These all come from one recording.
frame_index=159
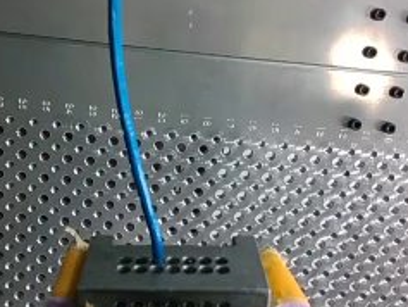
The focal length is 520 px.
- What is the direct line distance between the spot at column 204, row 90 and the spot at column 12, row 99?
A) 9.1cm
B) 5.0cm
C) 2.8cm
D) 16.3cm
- D) 16.3cm
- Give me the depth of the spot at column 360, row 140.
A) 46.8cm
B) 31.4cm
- A) 46.8cm
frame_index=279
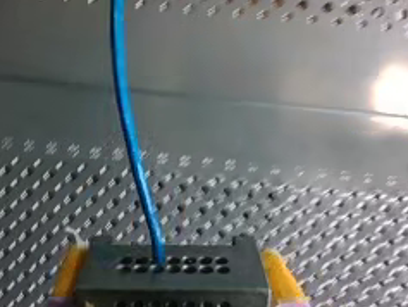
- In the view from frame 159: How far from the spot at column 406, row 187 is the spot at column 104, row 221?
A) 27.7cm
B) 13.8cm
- A) 27.7cm
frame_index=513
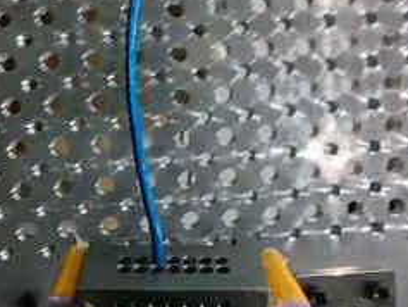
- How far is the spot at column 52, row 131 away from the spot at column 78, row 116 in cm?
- 1.4cm.
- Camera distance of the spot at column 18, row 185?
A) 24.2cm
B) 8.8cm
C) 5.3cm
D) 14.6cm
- A) 24.2cm
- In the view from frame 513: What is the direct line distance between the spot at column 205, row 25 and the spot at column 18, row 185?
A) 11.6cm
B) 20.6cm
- A) 11.6cm
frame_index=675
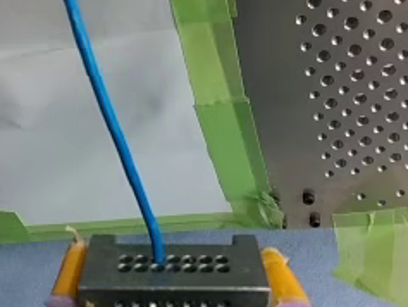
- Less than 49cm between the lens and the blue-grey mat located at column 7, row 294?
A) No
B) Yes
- A) No
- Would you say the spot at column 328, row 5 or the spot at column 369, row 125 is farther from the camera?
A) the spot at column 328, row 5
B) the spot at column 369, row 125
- B) the spot at column 369, row 125
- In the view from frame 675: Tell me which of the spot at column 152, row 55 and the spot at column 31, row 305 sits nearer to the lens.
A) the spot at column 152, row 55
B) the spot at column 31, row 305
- A) the spot at column 152, row 55
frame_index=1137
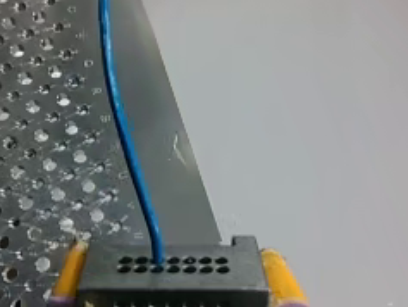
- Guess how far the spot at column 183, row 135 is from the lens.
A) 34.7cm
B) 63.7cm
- A) 34.7cm
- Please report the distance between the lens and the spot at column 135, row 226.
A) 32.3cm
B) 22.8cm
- A) 32.3cm
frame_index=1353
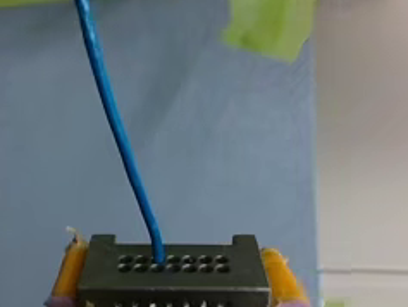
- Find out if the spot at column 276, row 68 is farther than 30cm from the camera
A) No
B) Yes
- B) Yes
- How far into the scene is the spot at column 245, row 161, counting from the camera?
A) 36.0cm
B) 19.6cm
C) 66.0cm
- C) 66.0cm
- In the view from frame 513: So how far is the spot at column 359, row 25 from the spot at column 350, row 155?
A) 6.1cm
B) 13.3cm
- A) 6.1cm
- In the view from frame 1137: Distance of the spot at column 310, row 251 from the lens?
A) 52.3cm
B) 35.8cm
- B) 35.8cm
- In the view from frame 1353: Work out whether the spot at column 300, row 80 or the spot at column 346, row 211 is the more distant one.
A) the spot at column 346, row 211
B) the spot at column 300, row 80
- A) the spot at column 346, row 211
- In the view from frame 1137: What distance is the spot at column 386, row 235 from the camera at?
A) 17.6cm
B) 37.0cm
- B) 37.0cm
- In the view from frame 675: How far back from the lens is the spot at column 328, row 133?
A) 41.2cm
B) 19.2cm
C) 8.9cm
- A) 41.2cm
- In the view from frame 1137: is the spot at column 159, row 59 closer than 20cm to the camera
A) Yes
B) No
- B) No
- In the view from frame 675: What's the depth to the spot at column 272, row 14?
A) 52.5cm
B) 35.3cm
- B) 35.3cm
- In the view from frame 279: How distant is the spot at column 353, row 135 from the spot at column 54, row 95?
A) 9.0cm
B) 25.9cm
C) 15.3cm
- B) 25.9cm
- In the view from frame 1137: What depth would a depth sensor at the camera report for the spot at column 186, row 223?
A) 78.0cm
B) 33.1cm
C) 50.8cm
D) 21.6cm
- B) 33.1cm
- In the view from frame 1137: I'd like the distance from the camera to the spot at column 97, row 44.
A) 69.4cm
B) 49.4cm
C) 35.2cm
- C) 35.2cm
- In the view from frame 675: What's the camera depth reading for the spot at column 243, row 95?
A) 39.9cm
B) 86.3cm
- A) 39.9cm
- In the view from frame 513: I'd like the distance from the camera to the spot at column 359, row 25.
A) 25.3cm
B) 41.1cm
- A) 25.3cm
